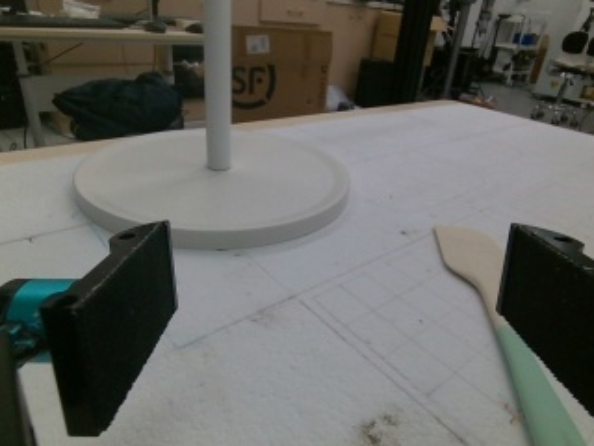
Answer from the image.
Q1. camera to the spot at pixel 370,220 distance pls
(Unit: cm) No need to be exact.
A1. 29 cm

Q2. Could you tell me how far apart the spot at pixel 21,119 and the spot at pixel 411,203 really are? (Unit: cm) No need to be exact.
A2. 226 cm

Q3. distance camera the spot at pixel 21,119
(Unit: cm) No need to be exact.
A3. 197 cm

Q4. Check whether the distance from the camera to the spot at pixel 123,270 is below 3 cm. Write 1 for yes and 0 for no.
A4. 0

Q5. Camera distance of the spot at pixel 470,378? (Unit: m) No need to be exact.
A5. 0.17 m

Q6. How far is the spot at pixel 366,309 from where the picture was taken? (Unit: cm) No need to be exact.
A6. 20 cm

